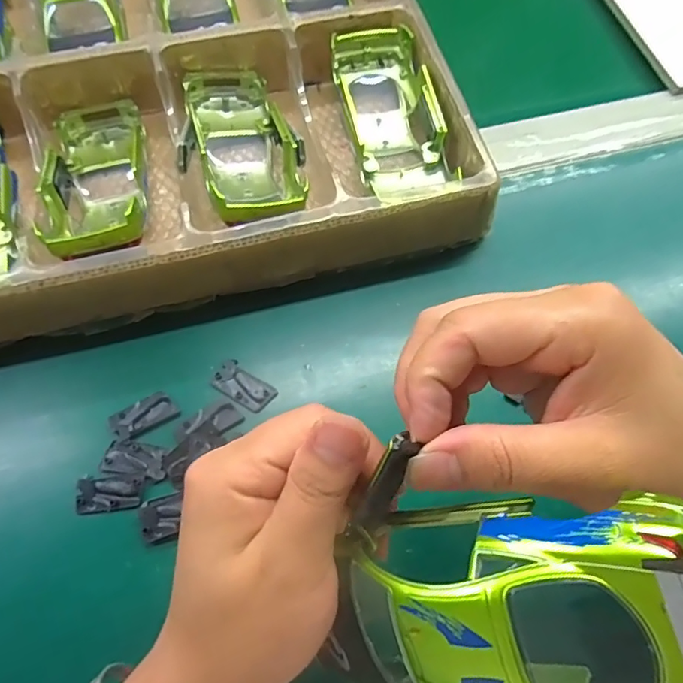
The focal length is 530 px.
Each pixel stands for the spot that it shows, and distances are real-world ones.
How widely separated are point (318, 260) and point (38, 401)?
6.83 inches

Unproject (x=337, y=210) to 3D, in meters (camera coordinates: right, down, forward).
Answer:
(-0.002, -0.067, 0.271)

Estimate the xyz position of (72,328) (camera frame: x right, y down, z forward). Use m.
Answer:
(-0.147, -0.007, 0.284)

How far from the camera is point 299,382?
11.33 inches

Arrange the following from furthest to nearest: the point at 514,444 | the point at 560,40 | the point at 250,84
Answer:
the point at 560,40 → the point at 250,84 → the point at 514,444

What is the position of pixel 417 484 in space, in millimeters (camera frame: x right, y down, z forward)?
(22, 41, 149)

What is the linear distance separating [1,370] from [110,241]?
0.341ft

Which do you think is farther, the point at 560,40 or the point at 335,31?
the point at 560,40

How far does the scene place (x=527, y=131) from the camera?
0.36 metres

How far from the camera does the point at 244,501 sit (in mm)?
154

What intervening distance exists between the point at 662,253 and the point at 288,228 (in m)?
0.23

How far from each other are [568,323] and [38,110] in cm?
33.2

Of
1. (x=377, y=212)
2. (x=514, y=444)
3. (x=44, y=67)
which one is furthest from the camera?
(x=44, y=67)

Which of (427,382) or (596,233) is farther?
(596,233)

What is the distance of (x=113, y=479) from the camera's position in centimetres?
26.3

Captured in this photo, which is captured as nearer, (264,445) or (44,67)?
(264,445)

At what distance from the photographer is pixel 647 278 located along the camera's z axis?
31.8 cm

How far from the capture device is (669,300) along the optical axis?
1.028ft

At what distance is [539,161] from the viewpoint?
1.164ft

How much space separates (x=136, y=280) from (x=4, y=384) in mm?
101

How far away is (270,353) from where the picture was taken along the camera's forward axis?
297 millimetres

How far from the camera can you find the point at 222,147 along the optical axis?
0.34 m

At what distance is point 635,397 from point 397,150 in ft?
0.81
